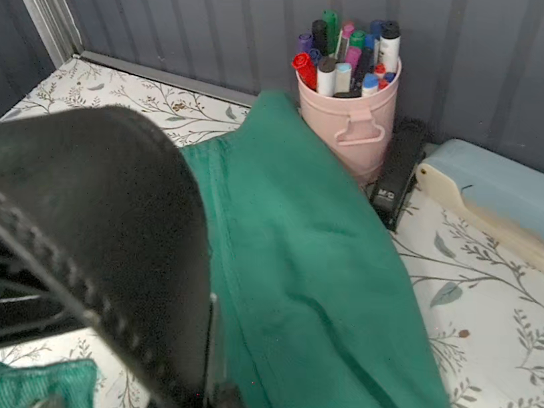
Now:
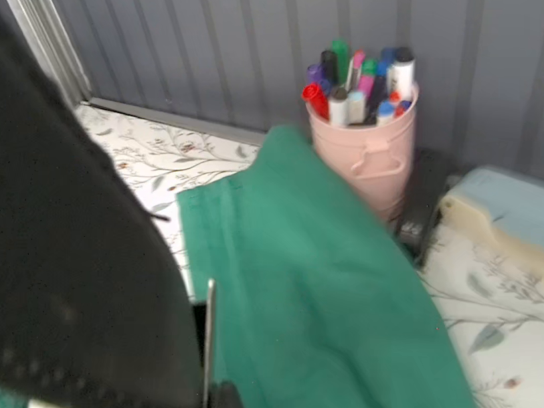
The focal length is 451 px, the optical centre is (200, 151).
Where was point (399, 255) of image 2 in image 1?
[373, 218]
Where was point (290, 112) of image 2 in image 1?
[280, 77]
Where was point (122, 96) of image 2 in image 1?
[114, 51]
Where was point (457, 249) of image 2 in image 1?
[428, 212]
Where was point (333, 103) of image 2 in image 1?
[321, 73]
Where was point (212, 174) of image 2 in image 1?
[202, 133]
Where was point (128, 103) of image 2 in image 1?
[120, 58]
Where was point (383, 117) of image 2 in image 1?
[368, 88]
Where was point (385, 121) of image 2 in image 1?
[369, 92]
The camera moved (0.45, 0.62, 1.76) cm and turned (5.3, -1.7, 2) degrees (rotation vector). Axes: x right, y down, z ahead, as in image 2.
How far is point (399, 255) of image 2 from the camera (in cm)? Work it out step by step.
Match in image 1: (373, 218)
Lens distortion: small, but non-square pixels can throw off triangulation
Depth by eye ~ 36.1 cm
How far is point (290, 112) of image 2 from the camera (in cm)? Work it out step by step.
Match in image 1: (280, 77)
Lens distortion: small
With the camera's turn undone = (280, 77) rotated by (-5.3, 1.7, -2) degrees = (291, 116)
Parallax in y = 116 - 112 = 4 px, too small to triangulate
Depth by eye ~ 56.7 cm
